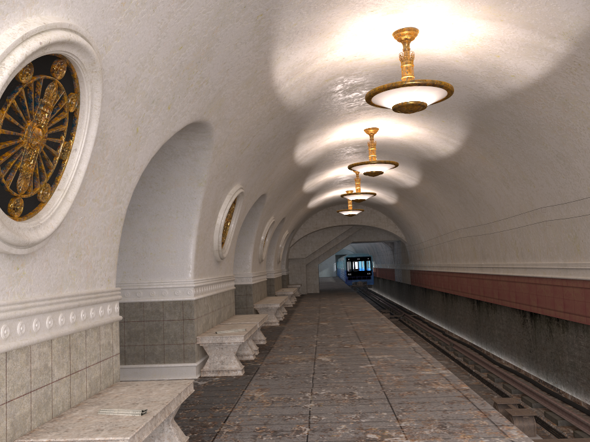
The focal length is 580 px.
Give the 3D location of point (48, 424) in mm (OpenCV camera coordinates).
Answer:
(-1410, 1160, 3306)

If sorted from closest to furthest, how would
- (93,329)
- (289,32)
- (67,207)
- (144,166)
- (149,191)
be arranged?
(67,207) < (93,329) < (144,166) < (289,32) < (149,191)

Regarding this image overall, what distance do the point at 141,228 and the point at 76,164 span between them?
154 inches

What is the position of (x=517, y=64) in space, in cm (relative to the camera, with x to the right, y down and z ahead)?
(270, -189, 703)

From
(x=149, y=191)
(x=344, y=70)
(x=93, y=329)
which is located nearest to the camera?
(x=93, y=329)

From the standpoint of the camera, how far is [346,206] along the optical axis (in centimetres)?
2586

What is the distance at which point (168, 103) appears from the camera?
474 centimetres

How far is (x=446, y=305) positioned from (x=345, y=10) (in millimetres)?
15007

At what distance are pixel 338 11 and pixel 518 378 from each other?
8518mm

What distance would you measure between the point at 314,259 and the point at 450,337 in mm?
11600

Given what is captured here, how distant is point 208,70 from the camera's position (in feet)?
16.6

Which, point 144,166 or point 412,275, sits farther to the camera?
point 412,275

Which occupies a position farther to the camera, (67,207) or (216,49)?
(216,49)

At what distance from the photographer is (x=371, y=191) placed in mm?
20933

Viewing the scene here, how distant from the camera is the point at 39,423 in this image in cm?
328

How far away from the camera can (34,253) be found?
3.29 meters

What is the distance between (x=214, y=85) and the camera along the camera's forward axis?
5.43m

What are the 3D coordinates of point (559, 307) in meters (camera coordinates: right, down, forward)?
(4.46, 1.45, 9.74)

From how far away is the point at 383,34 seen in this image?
674 centimetres

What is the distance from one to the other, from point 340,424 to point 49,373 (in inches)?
97.7

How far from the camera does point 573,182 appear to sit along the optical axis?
837 centimetres

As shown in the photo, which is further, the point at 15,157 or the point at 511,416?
the point at 511,416

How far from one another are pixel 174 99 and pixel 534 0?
3.60 metres
